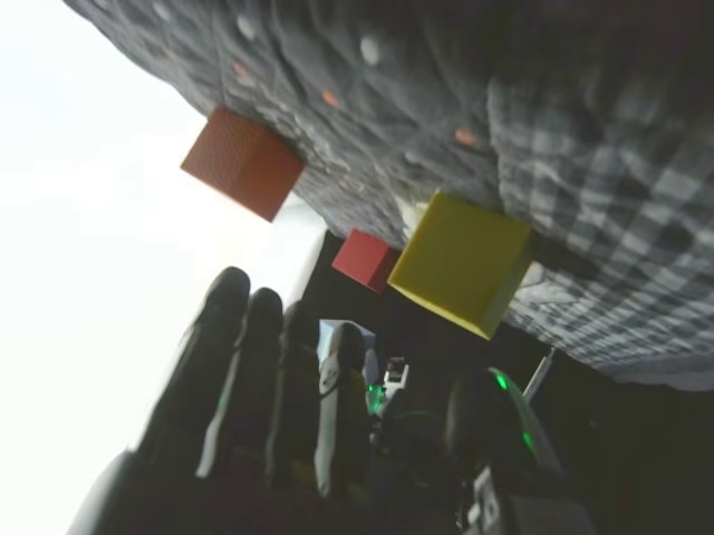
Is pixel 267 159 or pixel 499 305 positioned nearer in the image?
pixel 499 305

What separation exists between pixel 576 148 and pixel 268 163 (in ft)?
0.858

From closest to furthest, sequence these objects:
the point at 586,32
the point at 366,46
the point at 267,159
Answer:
the point at 586,32 < the point at 366,46 < the point at 267,159

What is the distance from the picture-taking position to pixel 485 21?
0.101 metres

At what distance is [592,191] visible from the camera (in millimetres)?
139

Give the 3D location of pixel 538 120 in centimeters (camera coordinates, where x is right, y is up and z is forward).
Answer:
(5.4, 5.7, 11.8)

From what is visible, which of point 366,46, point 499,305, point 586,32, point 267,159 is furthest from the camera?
point 267,159

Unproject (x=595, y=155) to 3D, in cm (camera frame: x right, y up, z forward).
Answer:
(7.3, 4.7, 11.9)

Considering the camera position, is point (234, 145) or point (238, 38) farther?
point (234, 145)

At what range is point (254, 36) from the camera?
166mm

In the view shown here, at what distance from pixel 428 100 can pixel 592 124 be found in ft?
0.192

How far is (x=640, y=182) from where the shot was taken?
0.120m

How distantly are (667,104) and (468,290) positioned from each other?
0.453 ft

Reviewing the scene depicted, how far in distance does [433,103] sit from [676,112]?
7.6 centimetres

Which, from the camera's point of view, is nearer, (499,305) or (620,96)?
(620,96)

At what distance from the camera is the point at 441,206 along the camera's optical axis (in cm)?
23.2

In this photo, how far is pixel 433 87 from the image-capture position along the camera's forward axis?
132 millimetres

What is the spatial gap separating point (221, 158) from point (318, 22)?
20.1 cm

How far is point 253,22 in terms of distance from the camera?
15.7 centimetres

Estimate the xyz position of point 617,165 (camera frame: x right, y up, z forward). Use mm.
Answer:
(80, 44, 119)

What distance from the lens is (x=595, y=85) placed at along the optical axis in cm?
9.9

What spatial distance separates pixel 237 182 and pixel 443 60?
231 mm

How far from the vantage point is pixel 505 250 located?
0.215 metres
